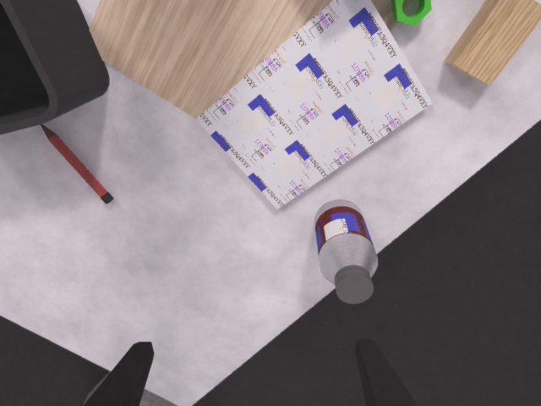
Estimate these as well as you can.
As far as I can tell, the bottle at x=346, y=250 is 30.8 cm from the camera.
Comparing the point at x=510, y=45 with the pencil at x=77, y=165, the nearer to the camera is the point at x=510, y=45.
The Euclidean distance from the bottle at x=346, y=250 to the book at x=316, y=101 measures 13.2 cm.
